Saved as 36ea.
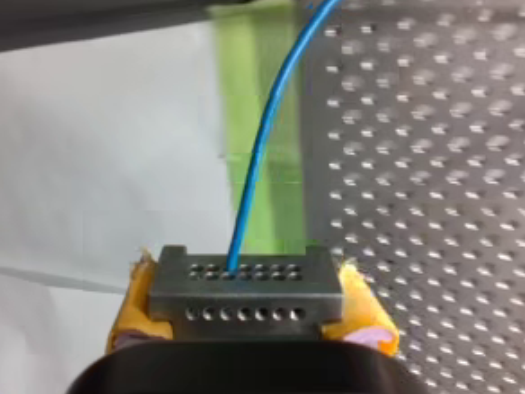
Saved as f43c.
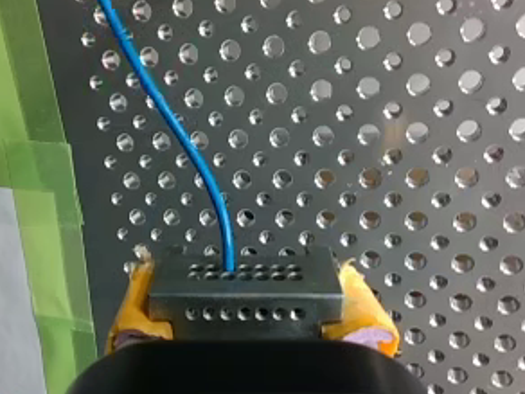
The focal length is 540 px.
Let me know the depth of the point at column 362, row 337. Relative to the camera, the point at column 362, row 337 sits at a depth of 4.5 in.
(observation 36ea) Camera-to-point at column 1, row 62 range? The camera is separated from the point at column 1, row 62 by 15.3 in.
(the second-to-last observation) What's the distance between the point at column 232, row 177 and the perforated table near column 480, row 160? The direct distance between the point at column 232, row 177 and the perforated table near column 480, row 160 works out to 6.1 in.
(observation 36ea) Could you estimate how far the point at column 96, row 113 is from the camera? The z-distance from the camera to the point at column 96, row 113 is 15.1 in.
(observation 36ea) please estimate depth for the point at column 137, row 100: In camera coordinates, the point at column 137, row 100 has a depth of 14.6 in.
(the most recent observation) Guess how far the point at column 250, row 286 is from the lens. Relative to the camera, the point at column 250, row 286 sits at a depth of 4.5 in.
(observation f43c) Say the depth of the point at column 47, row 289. The point at column 47, row 289 appears at a camera distance of 12.4 in.
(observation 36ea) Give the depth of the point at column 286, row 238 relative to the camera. The camera is separated from the point at column 286, row 238 by 14.7 in.
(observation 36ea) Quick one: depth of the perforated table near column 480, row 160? In camera coordinates, the perforated table near column 480, row 160 has a depth of 12.6 in.
